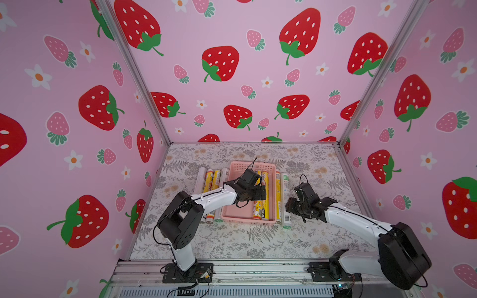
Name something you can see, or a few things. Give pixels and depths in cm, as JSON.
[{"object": "aluminium rail frame", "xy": [129, 279], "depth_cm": 74.0}]
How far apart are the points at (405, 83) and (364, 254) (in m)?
0.731
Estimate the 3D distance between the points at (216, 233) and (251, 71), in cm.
81.8
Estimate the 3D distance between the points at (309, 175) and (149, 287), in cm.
93.8
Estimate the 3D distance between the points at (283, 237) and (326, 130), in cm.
75.6
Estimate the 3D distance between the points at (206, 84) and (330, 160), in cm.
86.5
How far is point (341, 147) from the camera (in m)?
1.266
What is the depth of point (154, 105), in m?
1.033
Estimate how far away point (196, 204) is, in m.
0.502
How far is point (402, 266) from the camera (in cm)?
41.4
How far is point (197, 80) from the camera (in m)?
0.951
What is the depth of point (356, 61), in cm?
87.6
